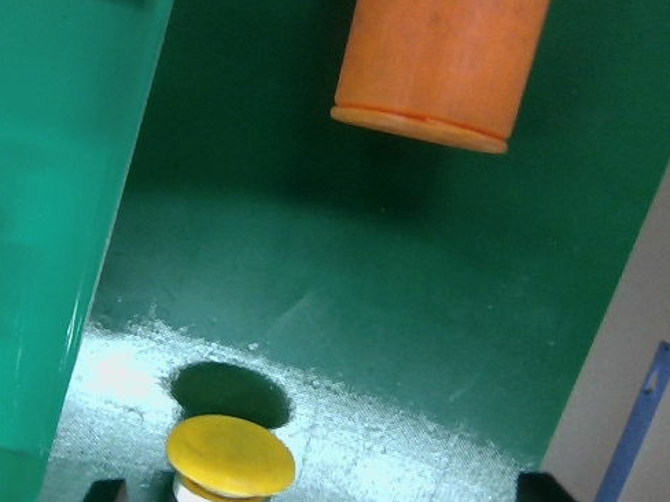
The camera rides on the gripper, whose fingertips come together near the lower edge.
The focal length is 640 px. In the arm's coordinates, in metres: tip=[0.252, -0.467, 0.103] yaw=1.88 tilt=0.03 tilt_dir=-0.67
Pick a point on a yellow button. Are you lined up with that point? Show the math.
Yellow button: pixel (235, 458)
Spot straight below the gripper: (312, 430)
Offset right in the picture ≈ -0.022 m
Offset up in the picture ≈ -0.001 m
Picture right, in the arm's axes = (cos(yaw), sin(yaw)) = (cos(1.88), sin(1.88)) = (-0.304, 0.953)
Picture up, in the arm's axes = (-sin(yaw), cos(yaw)) = (-0.953, -0.304)
Move = offset right × picture right + offset up × picture up = -0.022 × (-0.304, 0.953) + (-0.001) × (-0.953, -0.304) = (0.008, -0.021) m
New position = tip + move = (0.252, -0.467) + (0.008, -0.021) = (0.260, -0.488) m
Distance to move = √(0.008² + (-0.021)²) = 0.022 m
Lined up (within 0.02 m)? 0.022 ≥ 0.02, so no
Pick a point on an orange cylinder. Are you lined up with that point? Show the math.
Orange cylinder: pixel (452, 6)
Spot straight below the gripper: (312, 430)
Offset right in the picture ≈ 0.030 m
Offset up in the picture ≈ 0.113 m
Picture right, in the arm's axes = (cos(yaw), sin(yaw)) = (cos(1.88), sin(1.88)) = (-0.304, 0.953)
Picture up, in the arm's axes = (-sin(yaw), cos(yaw)) = (-0.953, -0.304)
Move = offset right × picture right + offset up × picture up = 0.030 × (-0.304, 0.953) + 0.113 × (-0.953, -0.304) = (-0.117, -0.006) m
New position = tip + move = (0.252, -0.467) + (-0.117, -0.006) = (0.135, -0.473) m
Distance to move = √((-0.117)² + (-0.006)²) = 0.117 m
Lined up (within 0.02 m)? 0.117 ≥ 0.02, so no
